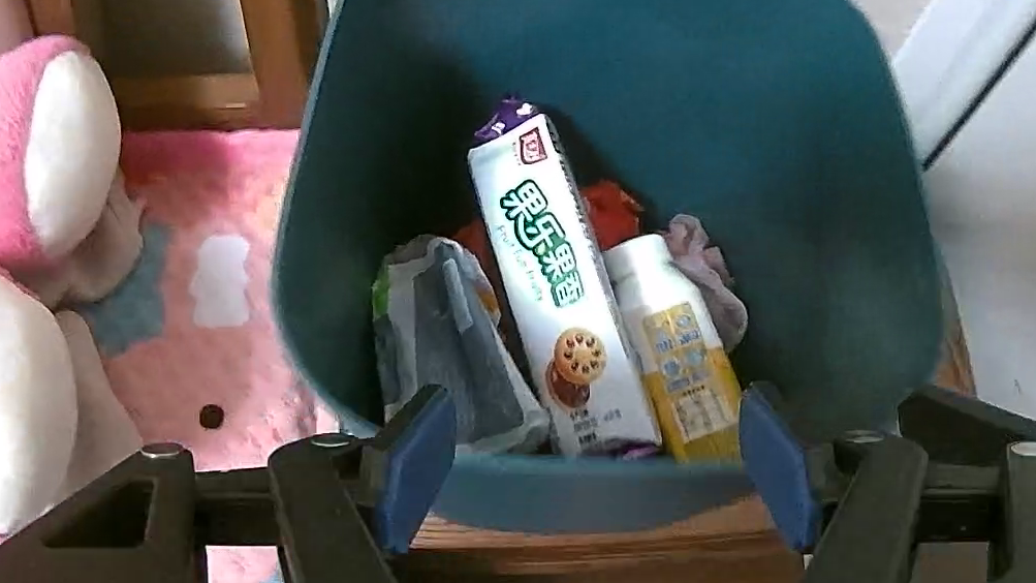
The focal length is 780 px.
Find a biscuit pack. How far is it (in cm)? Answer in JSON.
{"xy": [586, 378], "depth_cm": 32.9}
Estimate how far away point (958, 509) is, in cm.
8.3
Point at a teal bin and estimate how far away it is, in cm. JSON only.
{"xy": [707, 75], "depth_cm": 37.3}
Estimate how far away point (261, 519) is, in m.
0.08
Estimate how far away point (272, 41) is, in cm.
43.8
